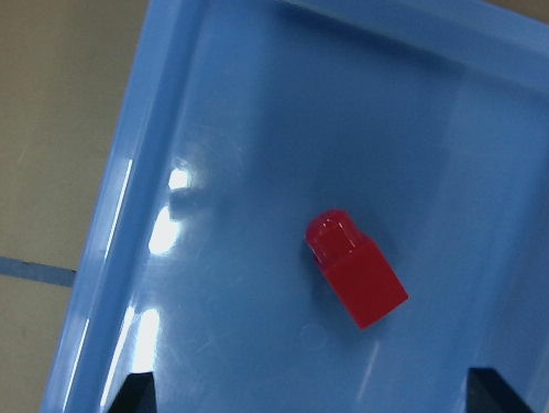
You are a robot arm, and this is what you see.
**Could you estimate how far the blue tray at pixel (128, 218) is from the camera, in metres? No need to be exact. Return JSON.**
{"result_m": 0.25}

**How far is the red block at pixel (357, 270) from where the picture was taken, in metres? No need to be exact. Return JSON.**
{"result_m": 0.25}

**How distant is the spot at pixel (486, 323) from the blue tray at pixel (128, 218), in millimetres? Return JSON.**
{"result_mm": 208}

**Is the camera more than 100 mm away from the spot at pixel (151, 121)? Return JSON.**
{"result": true}

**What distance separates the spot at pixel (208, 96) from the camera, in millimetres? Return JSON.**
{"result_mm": 259}

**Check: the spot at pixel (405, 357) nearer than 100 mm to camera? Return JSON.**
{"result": false}

